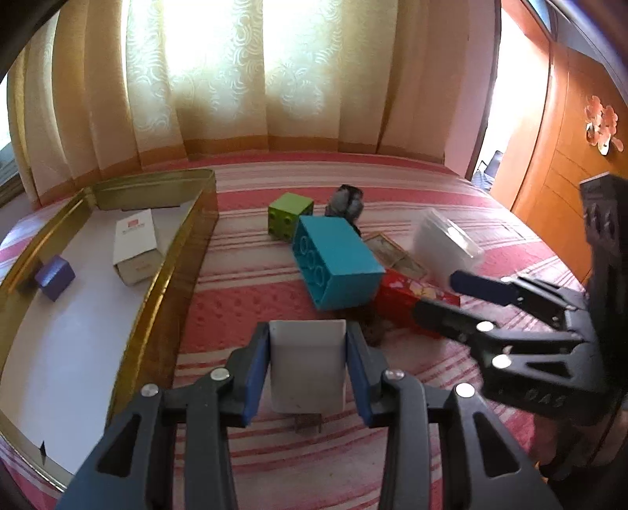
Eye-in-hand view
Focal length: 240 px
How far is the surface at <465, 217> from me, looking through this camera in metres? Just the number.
0.329

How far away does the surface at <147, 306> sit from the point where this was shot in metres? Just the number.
0.098

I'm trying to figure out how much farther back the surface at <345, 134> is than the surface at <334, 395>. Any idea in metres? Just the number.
0.357

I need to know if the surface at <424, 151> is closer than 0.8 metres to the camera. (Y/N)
Y.

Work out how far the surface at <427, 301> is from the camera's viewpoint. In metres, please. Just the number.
0.125

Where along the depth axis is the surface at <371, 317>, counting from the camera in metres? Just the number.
0.152

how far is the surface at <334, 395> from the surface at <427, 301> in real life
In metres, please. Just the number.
0.073

